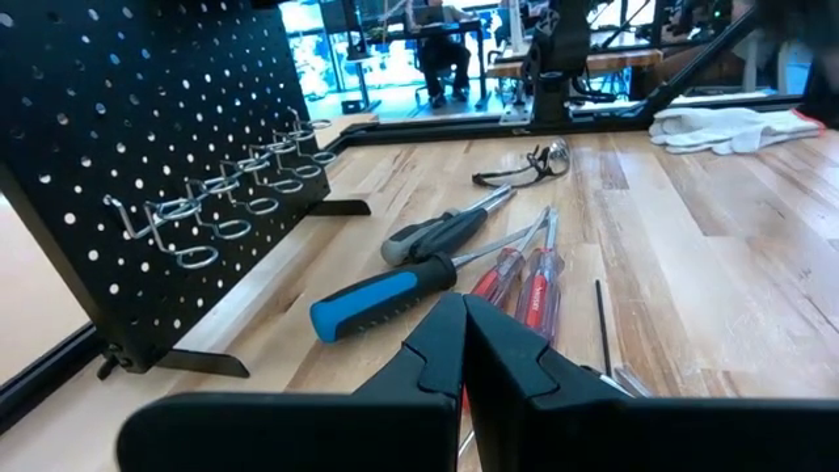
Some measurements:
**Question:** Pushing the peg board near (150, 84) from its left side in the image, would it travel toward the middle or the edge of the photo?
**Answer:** The middle

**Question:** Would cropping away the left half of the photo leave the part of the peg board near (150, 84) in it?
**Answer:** No

